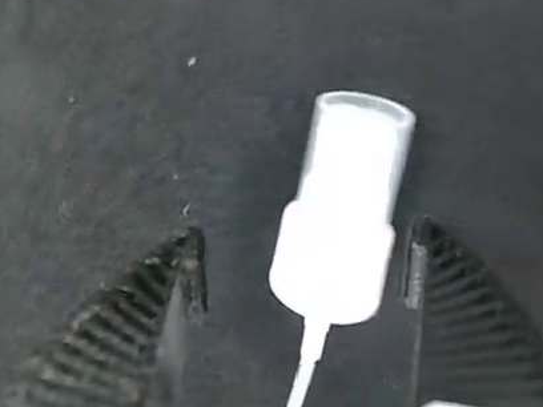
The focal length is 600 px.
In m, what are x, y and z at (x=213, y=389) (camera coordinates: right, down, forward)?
(-0.015, 0.048, 0.160)

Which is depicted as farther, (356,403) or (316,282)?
(356,403)

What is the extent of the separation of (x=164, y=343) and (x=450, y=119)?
0.071 m

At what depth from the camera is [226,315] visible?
0.487 ft

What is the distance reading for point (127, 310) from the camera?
104 millimetres

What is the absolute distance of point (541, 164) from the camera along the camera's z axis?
0.128 metres

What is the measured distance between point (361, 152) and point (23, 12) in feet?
0.232

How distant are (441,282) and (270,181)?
42 millimetres

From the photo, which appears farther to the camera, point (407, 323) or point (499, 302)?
point (407, 323)

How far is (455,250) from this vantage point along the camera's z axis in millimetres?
116

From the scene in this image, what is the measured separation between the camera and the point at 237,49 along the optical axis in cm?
11.7

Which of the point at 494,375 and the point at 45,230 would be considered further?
the point at 45,230

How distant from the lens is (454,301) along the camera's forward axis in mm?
104

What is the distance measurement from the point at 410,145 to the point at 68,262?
8.2cm

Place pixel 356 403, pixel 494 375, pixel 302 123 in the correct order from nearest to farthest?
pixel 494 375 → pixel 302 123 → pixel 356 403

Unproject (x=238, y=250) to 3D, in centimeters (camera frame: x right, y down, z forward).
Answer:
(-0.7, 1.1, 13.9)

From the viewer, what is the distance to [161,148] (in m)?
0.127

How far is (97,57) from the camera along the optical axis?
118mm

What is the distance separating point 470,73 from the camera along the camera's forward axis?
11.8 cm

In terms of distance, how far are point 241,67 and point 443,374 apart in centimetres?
6.7

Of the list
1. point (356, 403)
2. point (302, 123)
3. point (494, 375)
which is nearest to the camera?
point (494, 375)

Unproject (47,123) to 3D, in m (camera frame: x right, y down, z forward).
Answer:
(-0.047, -0.017, 0.125)
